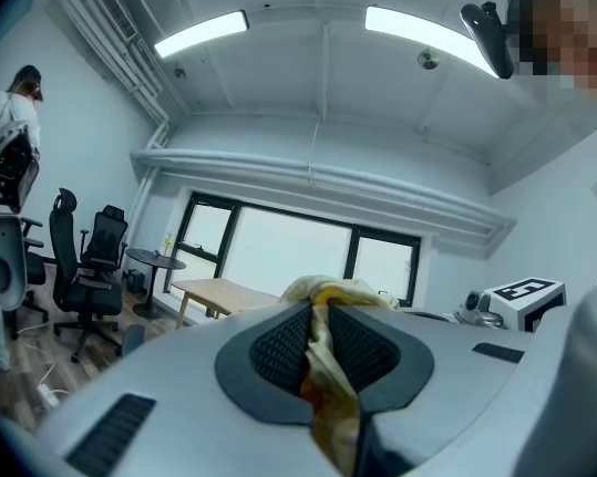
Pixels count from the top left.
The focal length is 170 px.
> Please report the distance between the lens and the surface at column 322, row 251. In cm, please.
roughly 230 centimetres
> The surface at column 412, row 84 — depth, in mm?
roughly 1275 millimetres
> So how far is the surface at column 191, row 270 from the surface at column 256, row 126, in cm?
roughly 254 centimetres
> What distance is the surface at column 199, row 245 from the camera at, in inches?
roughly 103 inches
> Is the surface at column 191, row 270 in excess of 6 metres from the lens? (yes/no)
no
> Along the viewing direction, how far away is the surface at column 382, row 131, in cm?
roughly 200 centimetres
